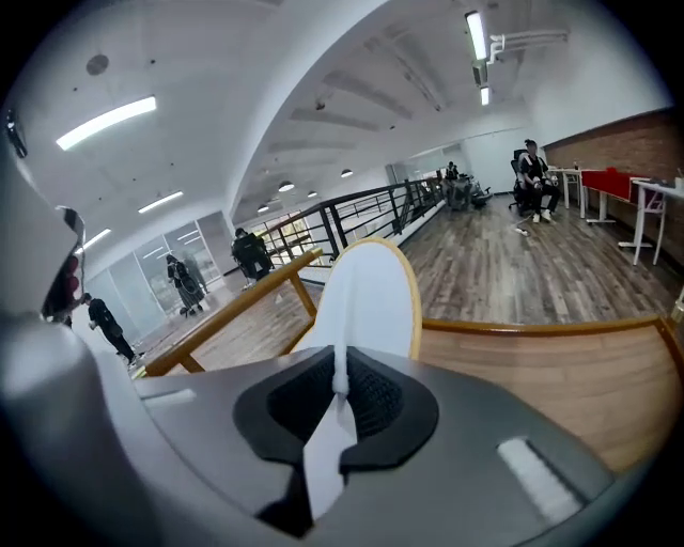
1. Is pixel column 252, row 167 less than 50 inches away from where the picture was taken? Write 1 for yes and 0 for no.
0
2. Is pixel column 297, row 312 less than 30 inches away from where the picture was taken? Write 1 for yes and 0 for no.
0
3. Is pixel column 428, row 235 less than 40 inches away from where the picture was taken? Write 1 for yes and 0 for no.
0
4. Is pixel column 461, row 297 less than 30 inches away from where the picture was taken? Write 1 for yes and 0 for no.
0
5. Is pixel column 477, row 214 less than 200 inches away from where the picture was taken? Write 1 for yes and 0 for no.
1
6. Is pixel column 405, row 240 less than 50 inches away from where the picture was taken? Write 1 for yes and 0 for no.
0
